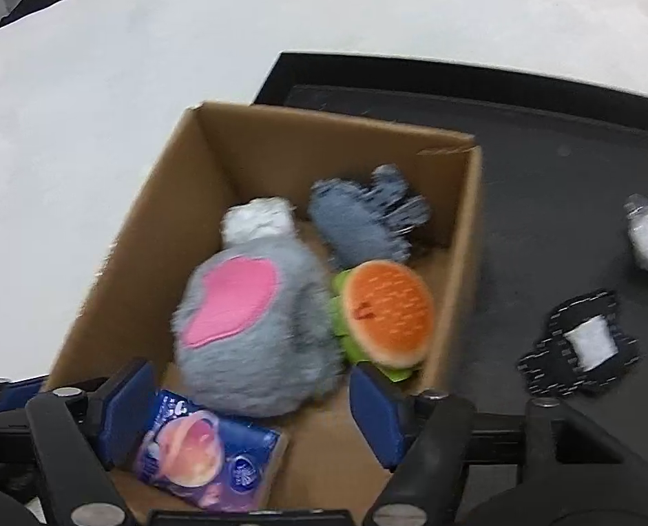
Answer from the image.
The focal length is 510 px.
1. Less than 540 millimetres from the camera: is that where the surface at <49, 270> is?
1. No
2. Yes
2
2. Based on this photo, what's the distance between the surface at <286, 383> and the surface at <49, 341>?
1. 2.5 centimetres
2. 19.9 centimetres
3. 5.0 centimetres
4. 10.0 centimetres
2
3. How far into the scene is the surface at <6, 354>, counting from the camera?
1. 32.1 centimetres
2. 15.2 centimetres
1
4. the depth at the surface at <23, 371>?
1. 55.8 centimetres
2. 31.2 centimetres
2
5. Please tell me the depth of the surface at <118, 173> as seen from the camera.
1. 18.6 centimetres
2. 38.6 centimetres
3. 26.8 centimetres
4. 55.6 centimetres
2
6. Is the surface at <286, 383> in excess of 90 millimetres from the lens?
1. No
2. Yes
2
